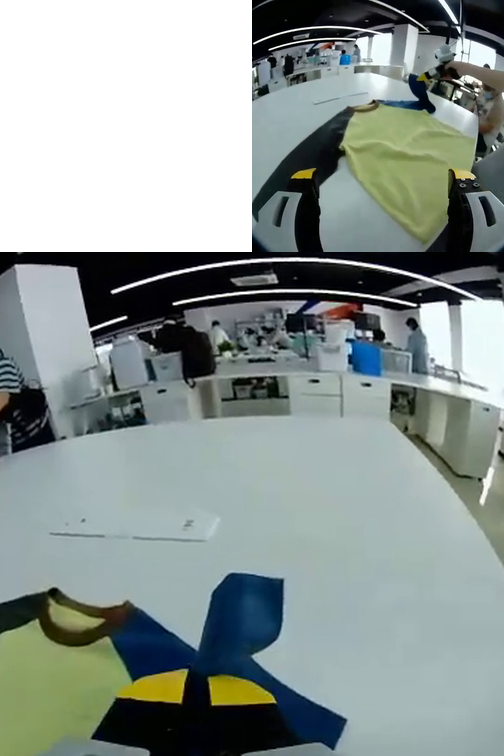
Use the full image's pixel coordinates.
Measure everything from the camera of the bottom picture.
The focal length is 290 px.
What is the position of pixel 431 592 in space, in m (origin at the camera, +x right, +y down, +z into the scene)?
(0.203, 0.088, 0.266)

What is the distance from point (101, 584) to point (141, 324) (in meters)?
6.326

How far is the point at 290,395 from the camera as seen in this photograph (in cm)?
201.2

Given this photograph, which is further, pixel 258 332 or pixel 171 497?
pixel 258 332

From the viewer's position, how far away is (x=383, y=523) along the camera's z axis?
38.5cm

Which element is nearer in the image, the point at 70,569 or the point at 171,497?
the point at 70,569

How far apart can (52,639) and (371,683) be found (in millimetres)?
323

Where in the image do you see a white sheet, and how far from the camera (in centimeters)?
(138, 528), 41.7 centimeters

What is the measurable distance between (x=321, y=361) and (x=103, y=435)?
168.8 centimetres

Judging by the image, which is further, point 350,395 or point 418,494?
point 350,395

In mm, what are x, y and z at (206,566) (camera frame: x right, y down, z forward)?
(-54, 76, 341)

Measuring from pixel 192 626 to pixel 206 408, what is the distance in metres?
2.511

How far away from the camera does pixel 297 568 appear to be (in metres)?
0.330

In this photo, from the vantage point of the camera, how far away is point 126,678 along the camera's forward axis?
0.681 feet

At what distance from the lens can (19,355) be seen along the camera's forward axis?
1.800 meters

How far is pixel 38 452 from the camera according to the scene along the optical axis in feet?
2.974

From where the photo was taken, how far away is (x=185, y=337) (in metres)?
1.916

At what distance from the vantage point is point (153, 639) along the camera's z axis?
0.809 feet
